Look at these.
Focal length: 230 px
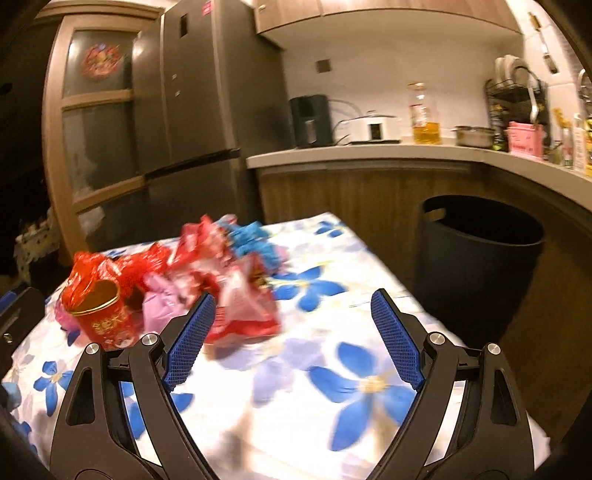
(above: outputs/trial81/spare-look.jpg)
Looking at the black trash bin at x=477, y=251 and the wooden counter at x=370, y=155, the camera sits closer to the black trash bin.
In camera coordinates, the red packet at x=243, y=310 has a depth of 18.5 cm.
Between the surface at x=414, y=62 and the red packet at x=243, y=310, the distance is 150.5 cm.
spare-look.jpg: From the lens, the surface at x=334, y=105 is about 118.5 cm away.
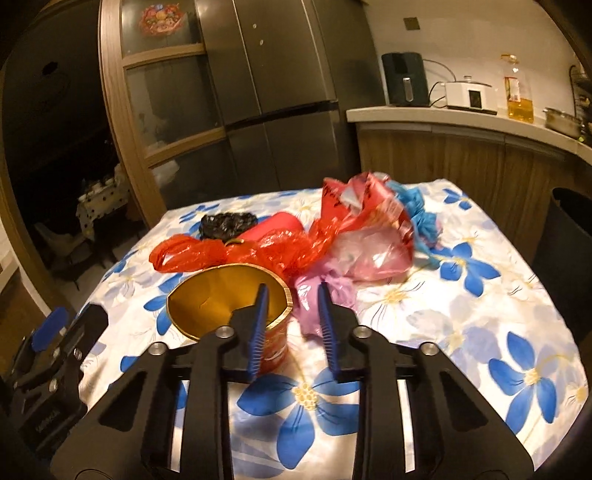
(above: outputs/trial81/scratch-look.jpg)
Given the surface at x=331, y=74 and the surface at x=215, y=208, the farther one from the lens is the surface at x=331, y=74.
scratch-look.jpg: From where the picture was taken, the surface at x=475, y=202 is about 63.6 cm away.
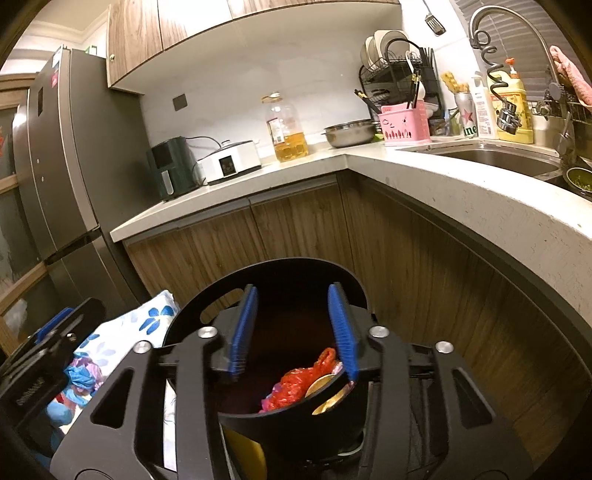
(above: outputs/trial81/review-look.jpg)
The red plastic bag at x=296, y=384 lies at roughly 31.6 cm from the camera.
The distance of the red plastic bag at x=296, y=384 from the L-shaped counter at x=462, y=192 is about 36.3 cm.
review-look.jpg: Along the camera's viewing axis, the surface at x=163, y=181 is 93.0 cm out.
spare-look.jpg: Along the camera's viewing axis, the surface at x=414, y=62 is 89.0 cm out.
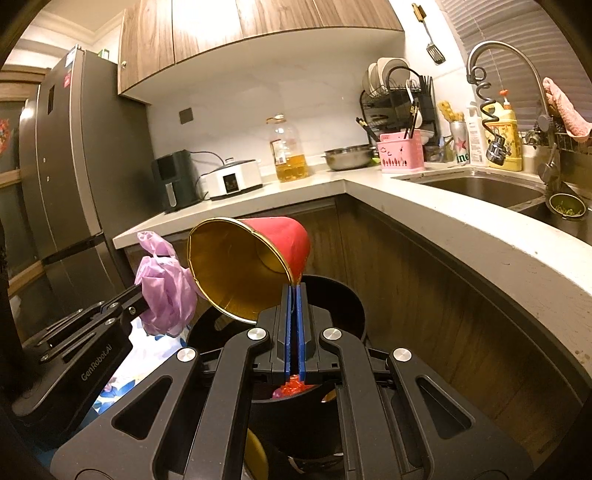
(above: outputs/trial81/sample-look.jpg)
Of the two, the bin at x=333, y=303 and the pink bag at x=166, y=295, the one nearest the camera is the pink bag.
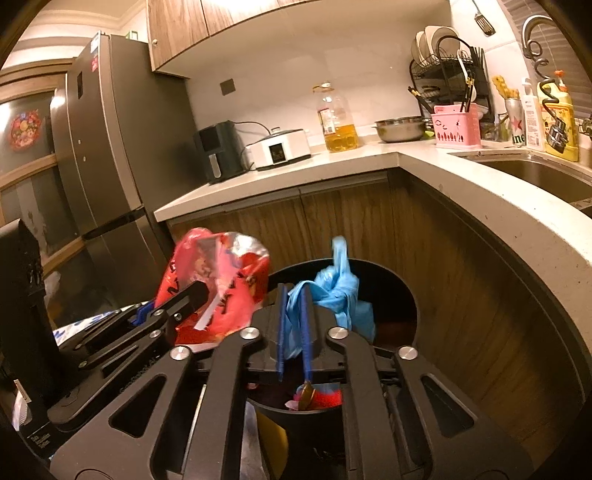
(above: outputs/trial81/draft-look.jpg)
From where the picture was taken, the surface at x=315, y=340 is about 7.8 cm away.
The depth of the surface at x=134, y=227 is 76.3 cm.
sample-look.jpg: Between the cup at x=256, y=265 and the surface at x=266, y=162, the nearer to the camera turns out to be the cup at x=256, y=265.
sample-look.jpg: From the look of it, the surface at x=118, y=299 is 11.3 cm from the camera.
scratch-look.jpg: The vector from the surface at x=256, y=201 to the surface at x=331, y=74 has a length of 61.6 cm.
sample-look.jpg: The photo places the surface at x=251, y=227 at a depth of 12.3 cm.
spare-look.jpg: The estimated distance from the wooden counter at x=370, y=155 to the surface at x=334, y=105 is 65.9 cm.
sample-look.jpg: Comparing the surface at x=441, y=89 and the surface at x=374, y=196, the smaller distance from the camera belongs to the surface at x=374, y=196.
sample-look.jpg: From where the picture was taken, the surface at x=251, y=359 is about 7.1 cm away.
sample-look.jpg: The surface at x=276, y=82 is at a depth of 108.5 cm.
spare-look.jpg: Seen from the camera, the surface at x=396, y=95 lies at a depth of 102.8 cm.
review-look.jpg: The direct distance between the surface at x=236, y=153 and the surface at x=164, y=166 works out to 40.2 cm.
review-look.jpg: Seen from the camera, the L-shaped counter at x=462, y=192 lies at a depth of 17.2 cm.
